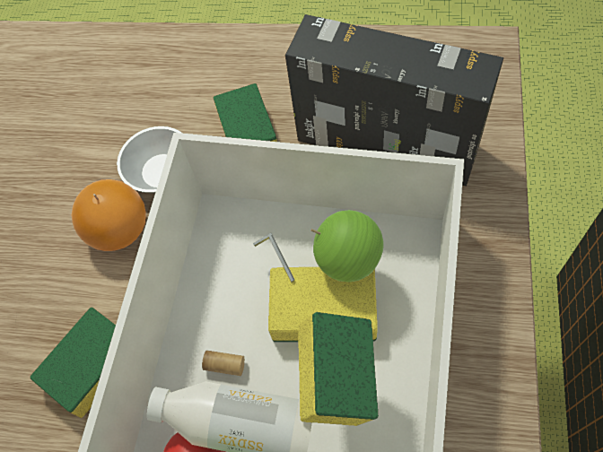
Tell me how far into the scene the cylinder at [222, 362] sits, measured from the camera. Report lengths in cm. The cylinder at [222, 362] sits about 68.7 centimetres away.
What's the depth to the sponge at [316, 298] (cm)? 69.4 centimetres, roughly.
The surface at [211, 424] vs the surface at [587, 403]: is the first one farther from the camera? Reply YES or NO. NO
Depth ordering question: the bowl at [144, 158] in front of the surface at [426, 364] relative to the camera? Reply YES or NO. NO
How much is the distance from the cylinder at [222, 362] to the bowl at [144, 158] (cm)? 29.1 centimetres or so.
